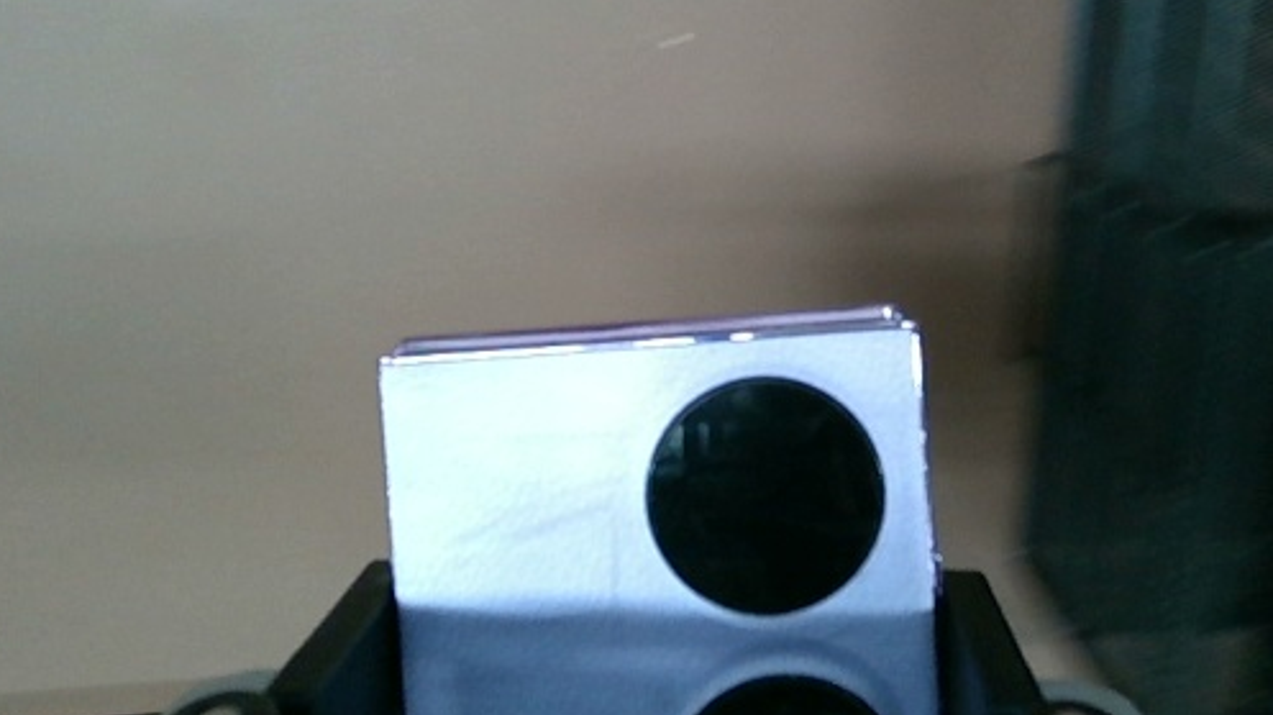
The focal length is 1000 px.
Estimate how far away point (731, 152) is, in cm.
41.7
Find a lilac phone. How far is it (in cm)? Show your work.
Pixel: (656, 495)
Edge pixels: (404, 612), (935, 576)
Span in pixels = √((935 - 404)² + (612 - 576)²) = 532 px
Physical span ≈ 7.3 cm
Depth = focal length × physical span / span in pixels = 1000 × 7.3 / 532 = 13.7 cm
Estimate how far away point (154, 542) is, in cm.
42.7
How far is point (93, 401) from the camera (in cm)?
41.1
